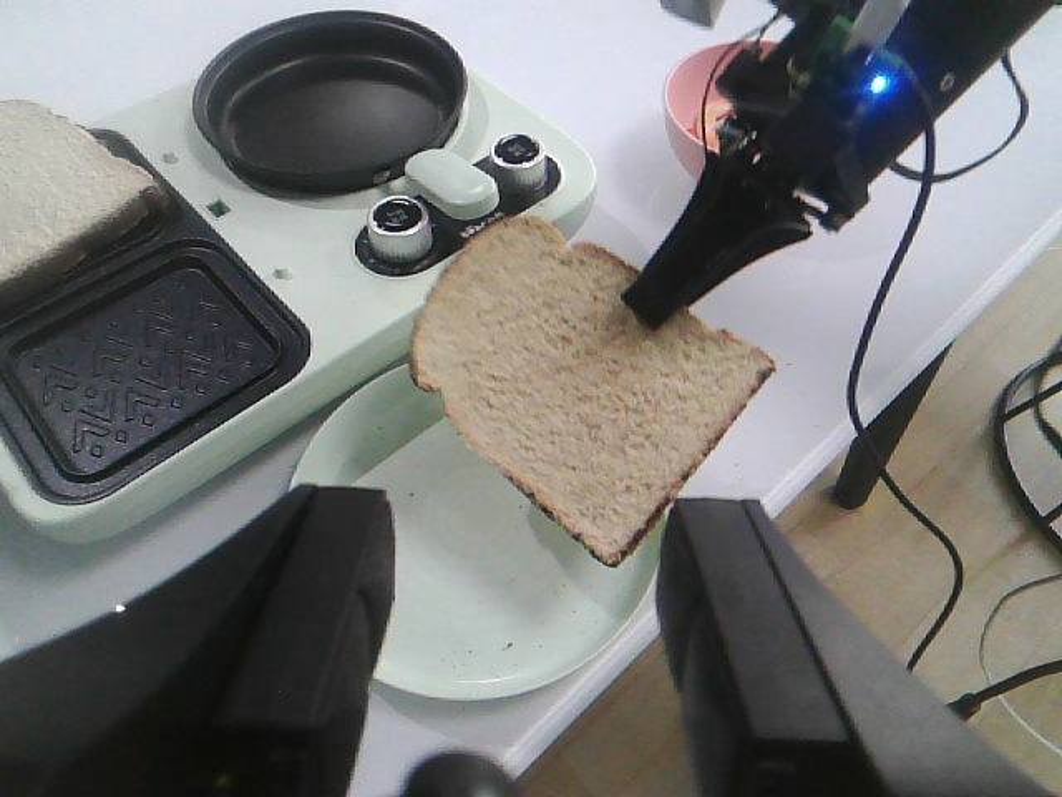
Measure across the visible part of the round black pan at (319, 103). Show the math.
Actual size: about 16.2 cm
Opposite edges: (193, 102), (462, 102)
Apparent size = 462 - 193 = 269 px
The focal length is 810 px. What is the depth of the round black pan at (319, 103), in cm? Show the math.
Depth = focal length * actual size / apparent size = 810 * 16.2 / 269 = 48.8 cm
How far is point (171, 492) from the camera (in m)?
0.38
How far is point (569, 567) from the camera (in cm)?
39.4
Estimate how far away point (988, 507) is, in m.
1.25
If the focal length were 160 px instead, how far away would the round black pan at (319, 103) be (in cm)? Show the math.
Depth = focal length * actual size / apparent size = 160 * 16.2 / 269 = 9.6 cm
